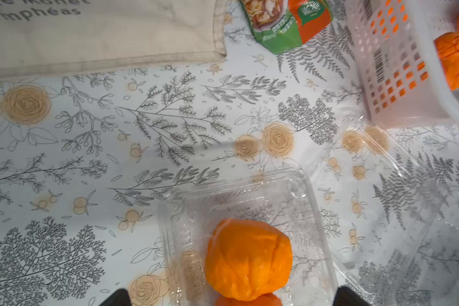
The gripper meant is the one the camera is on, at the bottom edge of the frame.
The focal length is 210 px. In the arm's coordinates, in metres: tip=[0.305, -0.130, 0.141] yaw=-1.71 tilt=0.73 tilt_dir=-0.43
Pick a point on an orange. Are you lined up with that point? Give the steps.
Orange: pixel (250, 255)
Going straight down, the gripper lands at: (205, 265)
Gap right in the image ≈ 0.032 m
Gap up in the image ≈ 0.009 m
Image right, in the arm's axes = (cos(yaw), sin(yaw)) = (cos(-1.71), sin(-1.71)) = (-0.139, -0.990)
Image up, in the arm's axes = (-sin(yaw), cos(yaw)) = (0.990, -0.139)
Move = gap right · image right + gap up · image up = 0.032 · (-0.139, -0.990) + 0.009 · (0.990, -0.139) = (0.004, -0.033) m
Goal = tip + move = (0.305, -0.130) + (0.004, -0.033) = (0.309, -0.163) m
Distance to move = √(0.004² + (-0.033)²) = 0.033 m
Lined up (within 0.02 m)? 0.033 ≥ 0.02, so no
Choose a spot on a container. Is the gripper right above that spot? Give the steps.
Container: pixel (273, 197)
Going straight down, the gripper lands at: (205, 265)
Gap right in the image ≈ 0.080 m
Gap up in the image ≈ 0.060 m
Image right, in the arm's axes = (cos(yaw), sin(yaw)) = (cos(-1.71), sin(-1.71)) = (-0.139, -0.990)
Image up, in the arm's axes = (-sin(yaw), cos(yaw)) = (0.990, -0.139)
Move = gap right · image right + gap up · image up = 0.080 · (-0.139, -0.990) + 0.060 · (0.990, -0.139) = (0.048, -0.088) m
Goal = tip + move = (0.305, -0.130) + (0.048, -0.088) = (0.353, -0.218) m
Distance to move = √(0.048² + (-0.088)²) = 0.100 m
Lined up (within 0.02 m)? 0.100 ≥ 0.02, so no
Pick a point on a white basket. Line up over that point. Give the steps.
White basket: pixel (396, 23)
Going straight down, the gripper lands at: (205, 265)
Gap right in the image ≈ 0.186 m
Gap up in the image ≈ 0.220 m
Image right, in the arm's axes = (cos(yaw), sin(yaw)) = (cos(-1.71), sin(-1.71)) = (-0.139, -0.990)
Image up, in the arm's axes = (-sin(yaw), cos(yaw)) = (0.990, -0.139)
Move = gap right · image right + gap up · image up = 0.186 · (-0.139, -0.990) + 0.220 · (0.990, -0.139) = (0.192, -0.215) m
Goal = tip + move = (0.305, -0.130) + (0.192, -0.215) = (0.497, -0.345) m
Distance to move = √(0.192² + (-0.215)²) = 0.288 m
Lined up before moving (within 0.02 m)? 0.288 ≥ 0.02, so no
